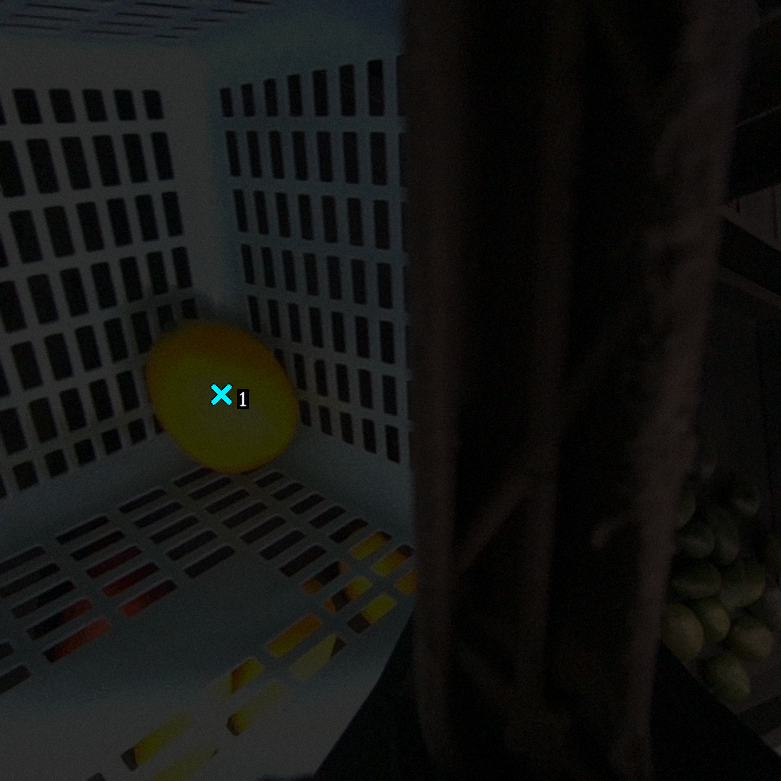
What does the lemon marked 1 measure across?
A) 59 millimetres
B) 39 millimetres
A
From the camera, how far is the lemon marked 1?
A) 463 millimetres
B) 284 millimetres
B
